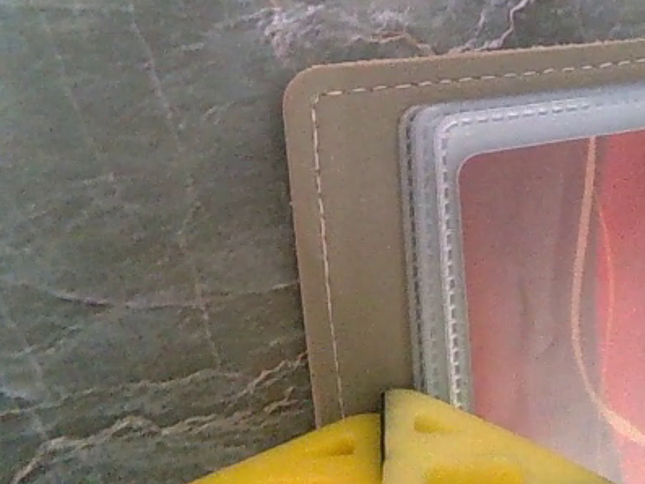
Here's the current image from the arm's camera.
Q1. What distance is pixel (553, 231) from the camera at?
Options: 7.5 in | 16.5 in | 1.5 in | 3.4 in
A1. 3.4 in

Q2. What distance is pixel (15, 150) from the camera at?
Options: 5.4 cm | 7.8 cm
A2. 7.8 cm

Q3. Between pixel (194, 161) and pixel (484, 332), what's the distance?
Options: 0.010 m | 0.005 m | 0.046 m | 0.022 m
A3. 0.046 m

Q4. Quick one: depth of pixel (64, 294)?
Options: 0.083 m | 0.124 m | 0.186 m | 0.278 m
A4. 0.083 m

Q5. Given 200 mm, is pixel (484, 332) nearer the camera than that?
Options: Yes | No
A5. Yes

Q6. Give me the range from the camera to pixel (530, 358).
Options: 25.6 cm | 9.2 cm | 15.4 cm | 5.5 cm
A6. 9.2 cm

